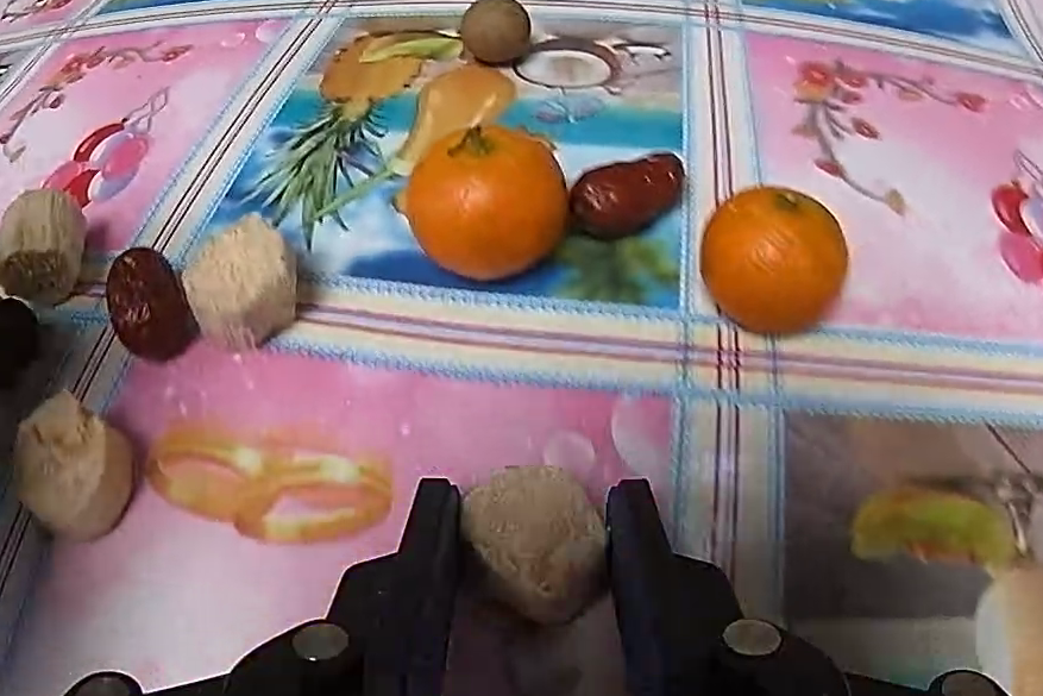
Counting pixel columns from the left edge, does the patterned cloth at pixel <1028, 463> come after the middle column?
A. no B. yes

B.

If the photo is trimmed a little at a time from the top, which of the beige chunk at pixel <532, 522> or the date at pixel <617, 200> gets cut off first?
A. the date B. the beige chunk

A.

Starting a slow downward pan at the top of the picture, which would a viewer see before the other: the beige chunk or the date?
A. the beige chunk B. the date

B.

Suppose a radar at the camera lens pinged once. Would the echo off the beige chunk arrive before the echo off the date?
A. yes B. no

A.

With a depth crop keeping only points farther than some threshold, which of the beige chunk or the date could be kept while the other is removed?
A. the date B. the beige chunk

A.

